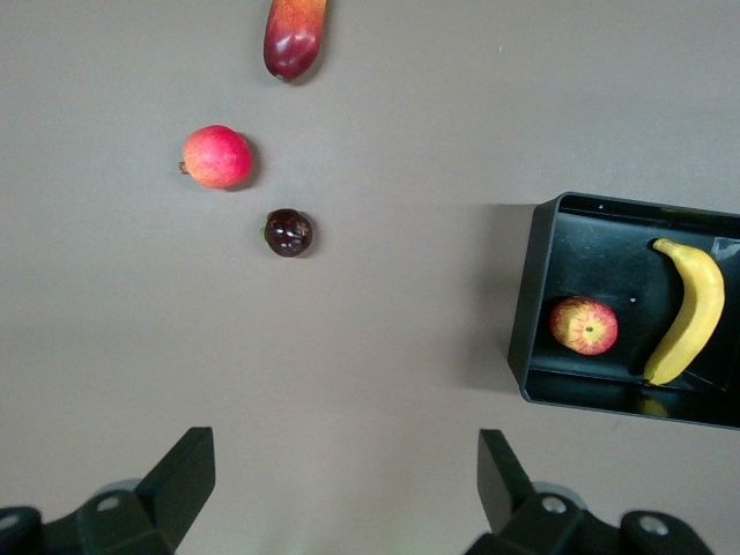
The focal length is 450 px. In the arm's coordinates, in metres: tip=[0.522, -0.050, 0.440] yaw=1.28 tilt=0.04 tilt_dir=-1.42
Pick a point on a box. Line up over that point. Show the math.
Box: pixel (532, 301)
Where the gripper would land: (378, 293)
Offset right in the image ~ 0.183 m
Offset up in the image ~ -0.002 m
Image right, in the arm's axes = (cos(yaw), sin(yaw)) = (cos(1.28), sin(1.28)) = (0.287, 0.958)
Image up, in the arm's axes = (-sin(yaw), cos(yaw)) = (-0.958, 0.287)
Move = offset right * image right + offset up * image up = 0.183 * (0.287, 0.958) + (-0.002) * (-0.958, 0.287) = (0.054, 0.175) m
Target = tip + move = (0.522, -0.050) + (0.054, 0.175) = (0.576, 0.125) m
Length of the move = sqrt(0.054**2 + 0.175**2) = 0.183 m
Lined up already (within 0.02 m)? 0.183 >= 0.02, so no
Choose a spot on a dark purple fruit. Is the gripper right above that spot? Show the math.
Dark purple fruit: pixel (288, 232)
Where the gripper would land: (378, 293)
Offset right in the image ~ -0.107 m
Offset up in the image ~ 0.083 m
Image right, in the arm's axes = (cos(yaw), sin(yaw)) = (cos(1.28), sin(1.28)) = (0.287, 0.958)
Image up, in the arm's axes = (-sin(yaw), cos(yaw)) = (-0.958, 0.287)
Move = offset right * image right + offset up * image up = -0.107 * (0.287, 0.958) + 0.083 * (-0.958, 0.287) = (-0.110, -0.079) m
Target = tip + move = (0.522, -0.050) + (-0.110, -0.079) = (0.412, -0.129) m
Length of the move = sqrt((-0.110)**2 + (-0.079)**2) = 0.135 m
Lined up (within 0.02 m)? 0.135 >= 0.02, so no
